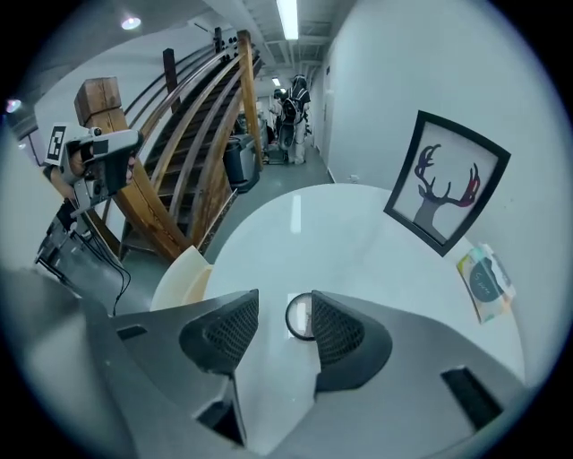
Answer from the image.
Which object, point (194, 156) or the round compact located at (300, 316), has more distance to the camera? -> Point (194, 156).
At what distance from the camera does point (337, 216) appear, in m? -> About 0.251 m.
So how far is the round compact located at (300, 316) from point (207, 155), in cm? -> About 146.6 cm.
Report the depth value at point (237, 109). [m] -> About 1.406 m.
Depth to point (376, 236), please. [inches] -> About 8.3 in.
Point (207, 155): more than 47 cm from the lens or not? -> Yep.
